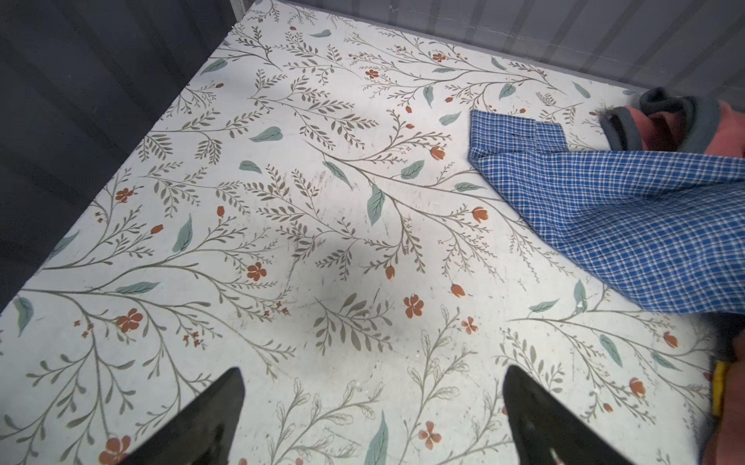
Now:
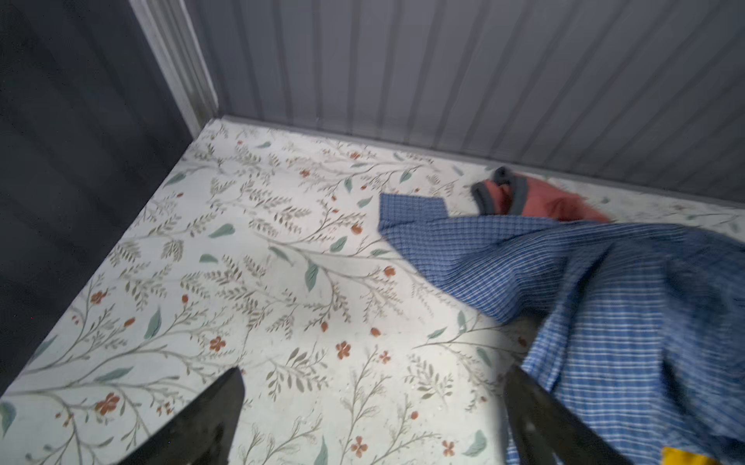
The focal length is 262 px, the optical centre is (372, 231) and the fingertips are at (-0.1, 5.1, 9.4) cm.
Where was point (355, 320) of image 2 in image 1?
[430, 271]
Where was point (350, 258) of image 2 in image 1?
[428, 190]
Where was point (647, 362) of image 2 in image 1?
out of view
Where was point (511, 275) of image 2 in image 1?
[697, 247]
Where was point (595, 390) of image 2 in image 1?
out of view
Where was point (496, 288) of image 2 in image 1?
[659, 262]
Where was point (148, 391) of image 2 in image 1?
[175, 314]
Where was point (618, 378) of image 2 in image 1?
out of view
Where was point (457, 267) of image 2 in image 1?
[585, 222]
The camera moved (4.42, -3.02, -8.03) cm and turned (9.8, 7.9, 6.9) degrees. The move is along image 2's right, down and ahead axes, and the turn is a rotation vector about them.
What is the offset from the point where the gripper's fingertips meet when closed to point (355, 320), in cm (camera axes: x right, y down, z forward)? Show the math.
In image 1: (430, 271)
Lens distortion: small
With the camera's turn undone = (430, 271) rotated by (-9.8, -7.9, -6.9) degrees = (402, 312)
Parallax in x = 402 - 355 = 47 px
Pixels from centre = 402 - 372 = 30 px
Depth = (focal length × move right - pixels from centre × move ahead) / parallax = (262 × 4.42 - 30 × (-8.03)) / 47 = (1158.04 - (-240.9)) / 47 = 1398.94 / 47 = 29.8 cm
Right of the camera ≈ -2.0 cm
Down from the camera ≈ 9.5 cm
Offset = (right, down, depth) - fingertips = (-2.0, 9.5, 29.8) - (-0.1, 5.1, 9.4) = (-1.9, 4.4, 20.4) cm
Would closing now pinch that exact spot? no
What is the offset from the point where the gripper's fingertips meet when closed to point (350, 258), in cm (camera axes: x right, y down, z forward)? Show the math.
In image 1: (428, 190)
Lens distortion: small
With the camera's turn undone = (428, 190) rotated by (-9.8, -7.9, -6.9) degrees = (388, 231)
Parallax in x = 388 - 350 = 38 px
Pixels from centre = 388 - 372 = 16 px
Depth = (focal length × move right - pixels from centre × move ahead) / parallax = (262 × 4.42 - 16 × (-8.03)) / 38 = (1158.04 - (-128.48)) / 38 = 1286.52 / 38 = 33.9 cm
Right of the camera ≈ -2.8 cm
Down from the camera ≈ 3.2 cm
Offset = (right, down, depth) - fingertips = (-2.8, 3.2, 33.9) - (-0.1, 5.1, 9.4) = (-2.7, -1.9, 24.5) cm
Would closing now pinch that exact spot? no
